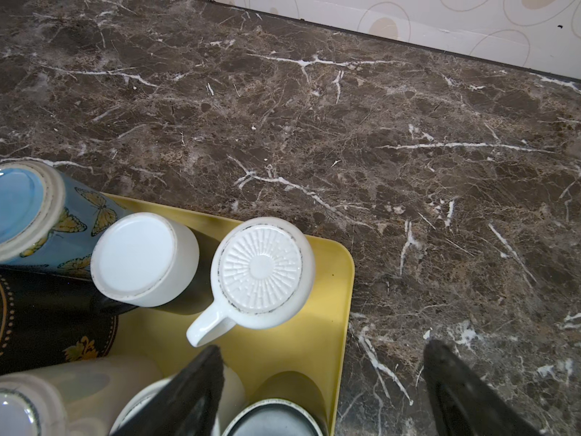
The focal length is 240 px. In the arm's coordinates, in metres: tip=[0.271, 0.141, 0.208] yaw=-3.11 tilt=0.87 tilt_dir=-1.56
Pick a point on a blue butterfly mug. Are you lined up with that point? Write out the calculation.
Blue butterfly mug: pixel (43, 217)
Where the gripper would land if it went straight down: (318, 335)
Error right in the picture: about -0.219 m
Error up in the picture: about 0.085 m
Picture right, in the arm's axes = (cos(yaw), sin(yaw)) = (cos(-3.11), sin(-3.11)) = (-1.000, -0.032)
Picture up, in the arm's axes = (-sin(yaw), cos(yaw)) = (0.032, -1.000)
Move = error right * picture right + error up * picture up = -0.219 * (-1.000, -0.032) + 0.085 * (0.032, -1.000) = (0.222, -0.078) m
Goal = tip + move = (0.271, 0.141) + (0.222, -0.078) = (0.493, 0.063) m
Length of the move = sqrt(0.222^2 + (-0.078)^2) = 0.235 m
Lined up (within 0.02 m)? 0.235 >= 0.02, so no
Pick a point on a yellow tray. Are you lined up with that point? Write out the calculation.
Yellow tray: pixel (301, 346)
Where the gripper would land if it went straight down: (318, 335)
Error right in the picture: about -0.019 m
Error up in the picture: about -0.010 m
Picture right, in the arm's axes = (cos(yaw), sin(yaw)) = (cos(-3.11), sin(-3.11)) = (-1.000, -0.032)
Picture up, in the arm's axes = (-sin(yaw), cos(yaw)) = (0.032, -1.000)
Move = error right * picture right + error up * picture up = -0.019 * (-1.000, -0.032) + (-0.010) * (0.032, -1.000) = (0.019, 0.011) m
Goal = tip + move = (0.271, 0.141) + (0.019, 0.011) = (0.290, 0.152) m
Length of the move = sqrt(0.019^2 + 0.011^2) = 0.022 m
Lined up (within 0.02 m)? 0.022 >= 0.02, so no
